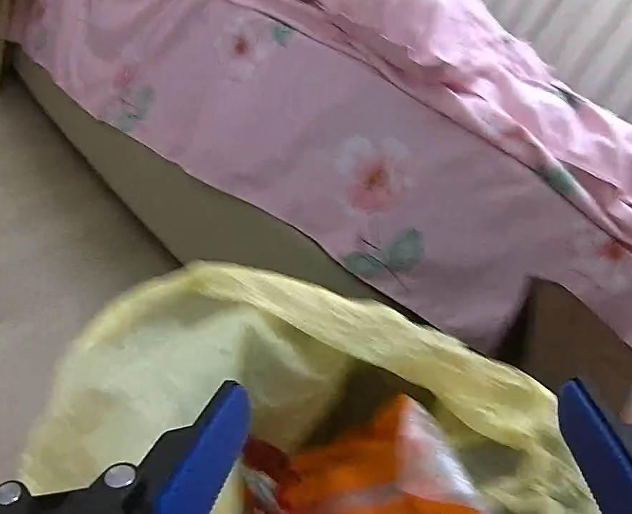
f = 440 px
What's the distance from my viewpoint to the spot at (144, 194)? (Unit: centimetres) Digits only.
87.2
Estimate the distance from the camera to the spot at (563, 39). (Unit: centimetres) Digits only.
175.3
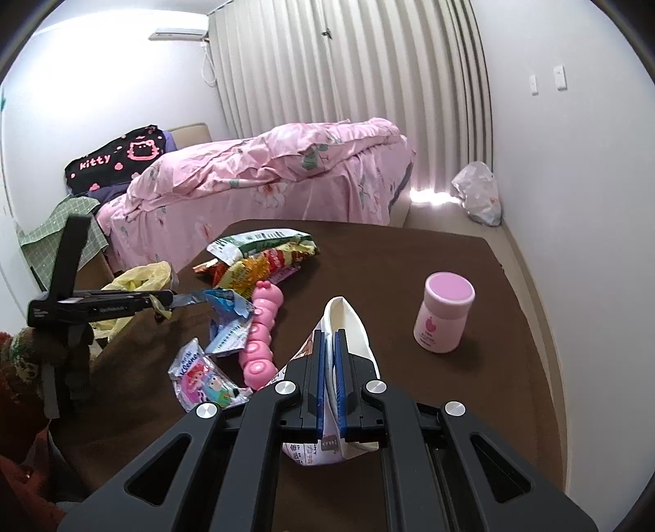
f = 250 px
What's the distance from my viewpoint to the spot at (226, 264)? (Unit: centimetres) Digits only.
32.2
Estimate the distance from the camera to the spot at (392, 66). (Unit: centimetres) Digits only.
155.7
